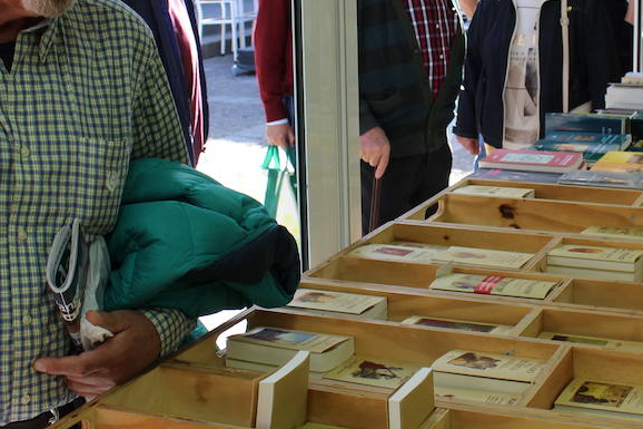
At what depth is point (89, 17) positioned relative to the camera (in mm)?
1955

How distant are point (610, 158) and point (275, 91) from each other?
3.96 feet

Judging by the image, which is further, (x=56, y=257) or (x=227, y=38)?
(x=227, y=38)

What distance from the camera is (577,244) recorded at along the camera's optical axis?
2.53m

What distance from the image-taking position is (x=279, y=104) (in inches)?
158

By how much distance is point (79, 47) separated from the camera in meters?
1.92

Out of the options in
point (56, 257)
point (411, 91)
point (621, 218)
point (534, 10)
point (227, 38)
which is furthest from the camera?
point (227, 38)

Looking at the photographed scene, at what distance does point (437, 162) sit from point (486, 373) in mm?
2309

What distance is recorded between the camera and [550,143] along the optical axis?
352cm

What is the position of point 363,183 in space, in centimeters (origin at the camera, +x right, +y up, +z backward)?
(15, 11, -421)

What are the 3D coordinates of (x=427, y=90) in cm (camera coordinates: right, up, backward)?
(37, 42, -406)

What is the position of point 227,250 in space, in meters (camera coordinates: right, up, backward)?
(-0.15, -0.05, -1.90)

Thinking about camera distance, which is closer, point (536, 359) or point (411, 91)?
point (536, 359)

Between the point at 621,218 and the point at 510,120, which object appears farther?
the point at 510,120

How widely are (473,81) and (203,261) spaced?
3.28m

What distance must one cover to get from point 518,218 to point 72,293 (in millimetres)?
1356

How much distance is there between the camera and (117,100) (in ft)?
6.42

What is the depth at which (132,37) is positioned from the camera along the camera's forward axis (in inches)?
79.4

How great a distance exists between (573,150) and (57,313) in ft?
6.30

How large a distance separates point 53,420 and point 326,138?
1393 millimetres

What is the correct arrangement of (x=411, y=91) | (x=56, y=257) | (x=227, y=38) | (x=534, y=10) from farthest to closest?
(x=227, y=38) → (x=534, y=10) → (x=411, y=91) → (x=56, y=257)

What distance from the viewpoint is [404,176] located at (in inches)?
162

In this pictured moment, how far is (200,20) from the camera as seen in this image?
1186 centimetres
